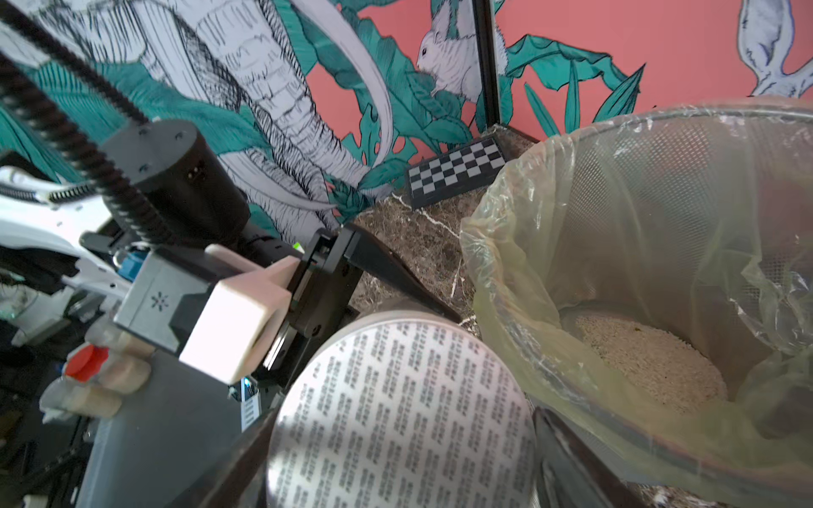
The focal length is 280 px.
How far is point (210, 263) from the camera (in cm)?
10.6
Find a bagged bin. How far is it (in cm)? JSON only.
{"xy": [650, 214], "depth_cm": 29.1}
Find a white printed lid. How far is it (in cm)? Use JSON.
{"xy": [405, 426], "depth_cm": 7.2}
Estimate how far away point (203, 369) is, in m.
0.10
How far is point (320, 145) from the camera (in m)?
0.69
